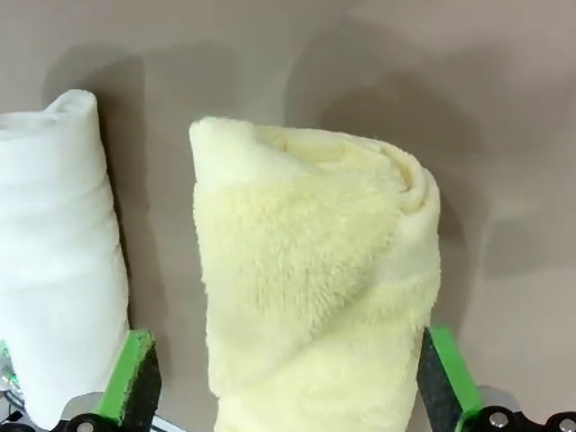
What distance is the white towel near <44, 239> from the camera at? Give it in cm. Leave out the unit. 20.4
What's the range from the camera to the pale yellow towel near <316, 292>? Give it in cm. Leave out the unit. 12.1
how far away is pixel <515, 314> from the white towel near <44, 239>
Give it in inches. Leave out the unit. 8.4
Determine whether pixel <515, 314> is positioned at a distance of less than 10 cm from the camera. nope
